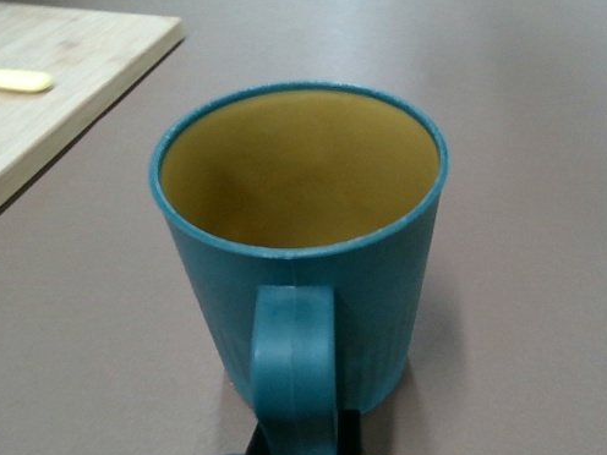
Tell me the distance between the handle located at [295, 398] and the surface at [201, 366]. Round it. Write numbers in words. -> Eleven centimetres
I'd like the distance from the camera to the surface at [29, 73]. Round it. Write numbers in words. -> Thirty-five centimetres
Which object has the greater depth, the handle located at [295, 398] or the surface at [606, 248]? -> The surface at [606, 248]
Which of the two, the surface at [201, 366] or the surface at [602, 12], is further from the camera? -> The surface at [602, 12]
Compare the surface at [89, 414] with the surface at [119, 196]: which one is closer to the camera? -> The surface at [89, 414]
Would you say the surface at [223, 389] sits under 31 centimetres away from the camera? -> Yes
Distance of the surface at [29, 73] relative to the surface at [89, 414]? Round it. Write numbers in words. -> Twenty-seven centimetres
